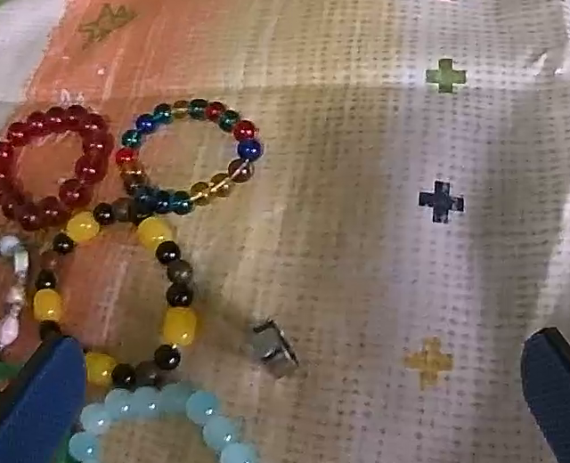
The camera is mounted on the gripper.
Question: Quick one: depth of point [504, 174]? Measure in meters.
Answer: 0.185 m

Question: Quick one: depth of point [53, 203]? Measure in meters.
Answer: 0.230 m

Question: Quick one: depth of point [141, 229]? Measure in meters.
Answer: 0.210 m

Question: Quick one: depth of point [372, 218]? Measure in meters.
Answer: 0.193 m

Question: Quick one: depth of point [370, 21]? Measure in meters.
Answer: 0.232 m

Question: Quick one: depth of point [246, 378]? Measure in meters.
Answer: 0.180 m

